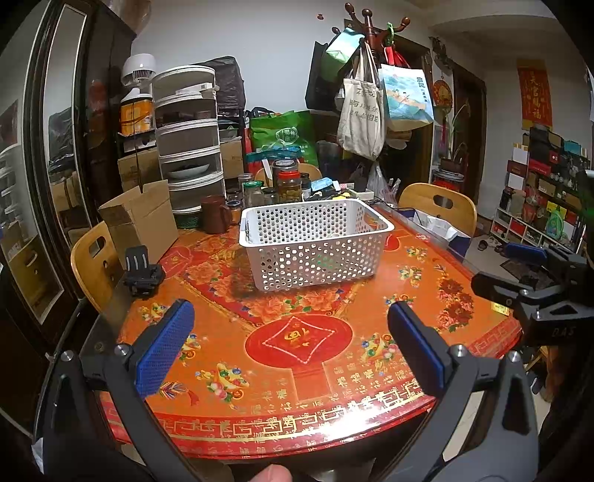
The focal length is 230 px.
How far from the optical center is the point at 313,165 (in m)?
1.344

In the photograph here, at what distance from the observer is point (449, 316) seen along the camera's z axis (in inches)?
13.68

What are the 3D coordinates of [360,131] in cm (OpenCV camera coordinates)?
(33.3, -49.7, 98.3)

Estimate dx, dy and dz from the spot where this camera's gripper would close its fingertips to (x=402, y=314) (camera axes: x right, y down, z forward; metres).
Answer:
(0.053, 0.003, -0.036)

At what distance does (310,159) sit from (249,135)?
0.415m

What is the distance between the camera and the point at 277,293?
0.461m

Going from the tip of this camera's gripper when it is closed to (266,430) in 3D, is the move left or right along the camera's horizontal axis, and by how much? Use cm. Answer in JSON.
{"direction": "left", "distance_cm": 3.0}

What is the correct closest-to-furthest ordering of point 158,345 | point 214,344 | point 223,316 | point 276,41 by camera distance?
point 158,345
point 214,344
point 223,316
point 276,41

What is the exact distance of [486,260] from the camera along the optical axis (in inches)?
67.10

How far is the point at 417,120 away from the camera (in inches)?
33.80

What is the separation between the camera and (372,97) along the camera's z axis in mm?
875

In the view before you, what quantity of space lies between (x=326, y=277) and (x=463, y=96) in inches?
112.72

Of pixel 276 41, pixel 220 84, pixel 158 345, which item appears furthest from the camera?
pixel 276 41

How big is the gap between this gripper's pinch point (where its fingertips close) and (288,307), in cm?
31.0

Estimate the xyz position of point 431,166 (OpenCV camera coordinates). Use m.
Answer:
(1.513, -0.733, 2.038)

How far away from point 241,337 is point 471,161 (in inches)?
131.78

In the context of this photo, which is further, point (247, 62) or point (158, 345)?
point (247, 62)

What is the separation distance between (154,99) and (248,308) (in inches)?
28.98

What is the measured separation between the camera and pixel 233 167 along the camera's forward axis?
45.75 inches

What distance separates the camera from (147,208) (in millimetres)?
522

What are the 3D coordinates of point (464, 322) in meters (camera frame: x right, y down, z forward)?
(0.339, 0.171, 0.324)

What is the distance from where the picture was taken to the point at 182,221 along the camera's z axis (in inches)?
30.14

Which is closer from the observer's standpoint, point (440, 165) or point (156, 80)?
point (156, 80)

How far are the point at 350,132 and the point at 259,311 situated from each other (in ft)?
3.084

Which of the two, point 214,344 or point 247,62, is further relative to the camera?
point 247,62

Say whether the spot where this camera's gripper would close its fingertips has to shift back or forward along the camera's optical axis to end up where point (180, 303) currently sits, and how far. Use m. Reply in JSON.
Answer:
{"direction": "back", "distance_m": 0.026}

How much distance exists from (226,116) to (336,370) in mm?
1211
